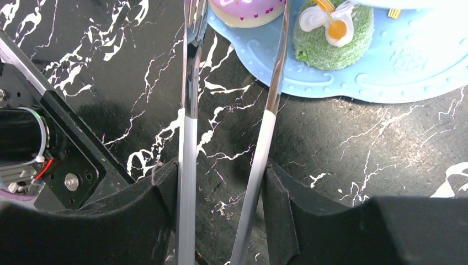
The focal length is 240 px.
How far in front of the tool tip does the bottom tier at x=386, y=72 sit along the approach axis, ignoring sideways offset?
Roughly 0.055 metres.

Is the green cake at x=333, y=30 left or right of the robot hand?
Right.

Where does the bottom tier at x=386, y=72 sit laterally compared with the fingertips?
Right: 0.114 metres.

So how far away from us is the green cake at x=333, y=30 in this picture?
Roughly 0.148 metres.

